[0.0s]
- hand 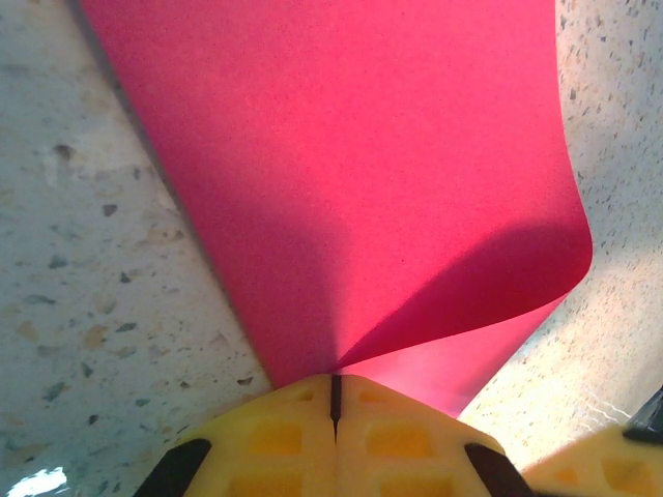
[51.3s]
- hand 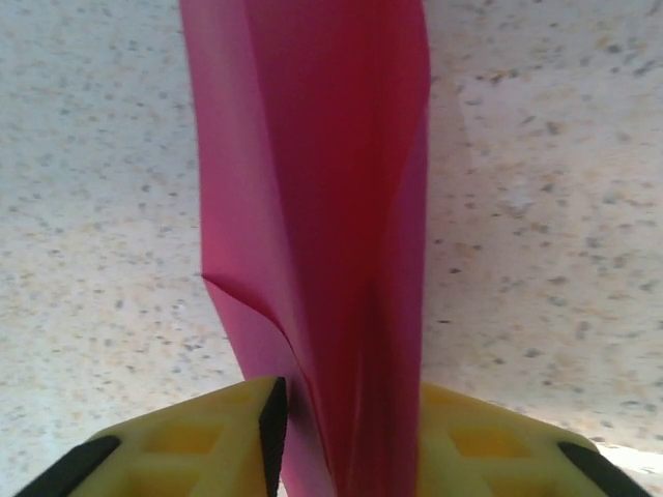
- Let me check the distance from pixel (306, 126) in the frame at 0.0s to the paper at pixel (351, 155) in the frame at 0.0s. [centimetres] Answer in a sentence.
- Going straight from pixel (306, 126) in the frame at 0.0s to the paper at pixel (351, 155) in the frame at 0.0s covers 1.2 cm.
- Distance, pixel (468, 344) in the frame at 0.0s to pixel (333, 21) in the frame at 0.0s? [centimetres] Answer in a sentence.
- Taking depth into account, pixel (468, 344) in the frame at 0.0s and pixel (333, 21) in the frame at 0.0s are 10.2 cm apart.
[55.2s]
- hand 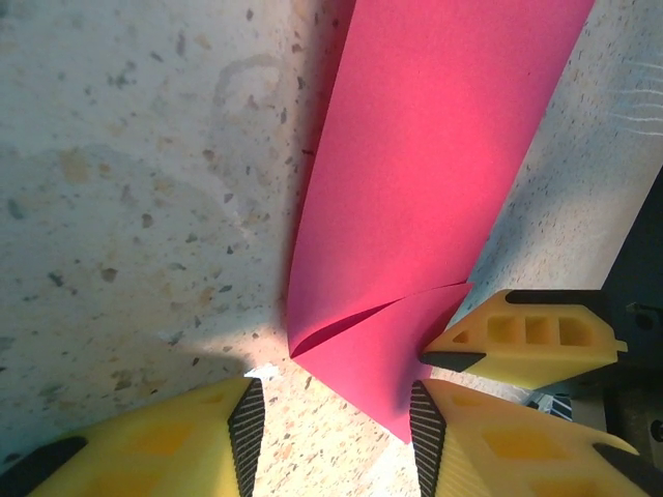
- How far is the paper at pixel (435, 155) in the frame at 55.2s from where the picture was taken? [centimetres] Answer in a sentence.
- As far as I can tell, the paper at pixel (435, 155) in the frame at 55.2s is 10.8 cm from the camera.
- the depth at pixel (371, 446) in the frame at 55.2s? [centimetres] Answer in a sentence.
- The camera is separated from pixel (371, 446) in the frame at 55.2s by 16.7 cm.
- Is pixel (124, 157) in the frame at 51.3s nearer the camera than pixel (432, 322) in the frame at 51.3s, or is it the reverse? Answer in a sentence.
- Of pixel (124, 157) in the frame at 51.3s and pixel (432, 322) in the frame at 51.3s, the shallower in depth is pixel (432, 322) in the frame at 51.3s.
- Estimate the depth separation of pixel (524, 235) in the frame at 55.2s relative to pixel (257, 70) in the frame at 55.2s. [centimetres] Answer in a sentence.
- Behind pixel (257, 70) in the frame at 55.2s, at a greater camera distance, sits pixel (524, 235) in the frame at 55.2s, by 14.2 cm.
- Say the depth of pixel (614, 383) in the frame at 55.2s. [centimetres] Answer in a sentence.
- From where the picture was taken, pixel (614, 383) in the frame at 55.2s is about 14.7 cm away.
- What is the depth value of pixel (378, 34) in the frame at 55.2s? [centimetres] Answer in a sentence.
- In camera coordinates, pixel (378, 34) in the frame at 55.2s has a depth of 7.8 cm.
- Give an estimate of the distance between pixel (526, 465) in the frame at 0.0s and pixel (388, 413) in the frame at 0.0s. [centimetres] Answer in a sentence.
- The distance from pixel (526, 465) in the frame at 0.0s to pixel (388, 413) in the frame at 0.0s is 22.5 cm.
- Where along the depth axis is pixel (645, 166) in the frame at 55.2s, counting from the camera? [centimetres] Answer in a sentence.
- The estimated depth of pixel (645, 166) in the frame at 55.2s from the camera is 42.9 cm.
